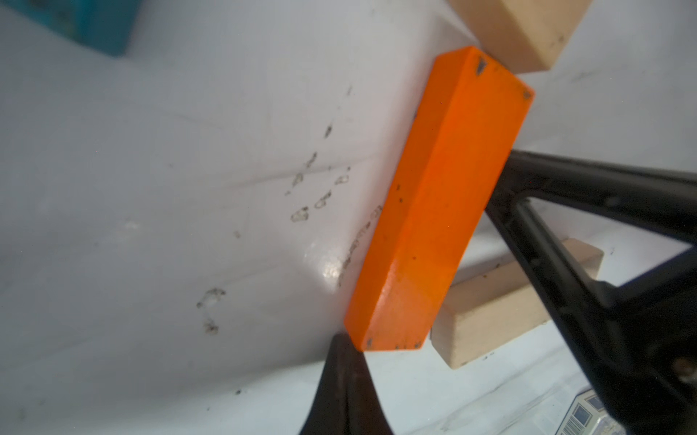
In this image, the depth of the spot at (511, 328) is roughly 11 centimeters.
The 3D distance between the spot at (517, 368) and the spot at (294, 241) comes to 18 centimeters.
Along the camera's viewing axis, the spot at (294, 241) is 7 centimeters out.
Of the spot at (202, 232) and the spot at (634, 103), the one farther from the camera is the spot at (634, 103).
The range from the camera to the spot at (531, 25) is 6 centimeters.
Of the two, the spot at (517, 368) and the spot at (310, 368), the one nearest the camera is the spot at (310, 368).
